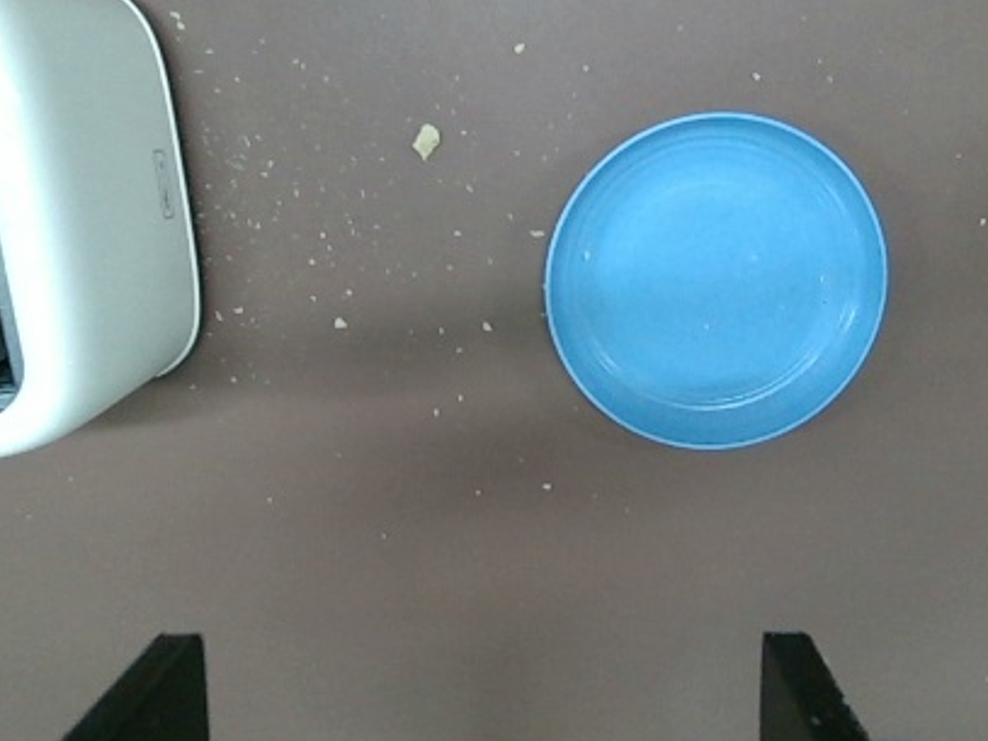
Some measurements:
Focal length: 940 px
Query: If the toaster slid sideways at a constant speed, which way, right or left, would get it out of the photo later?
[A] right
[B] left
Result: [A]
Query: Hit the toaster from its right side, as seen in the image: would it move toward the picture's middle?
[A] no
[B] yes
Result: [A]
Query: Is the left half of the image free of the blue plate near (714, 275)?
[A] no
[B] yes
Result: [B]
Query: Would lifting the blue plate near (714, 275) straight up in the picture leave it on the left side of the image?
[A] yes
[B] no
Result: [B]
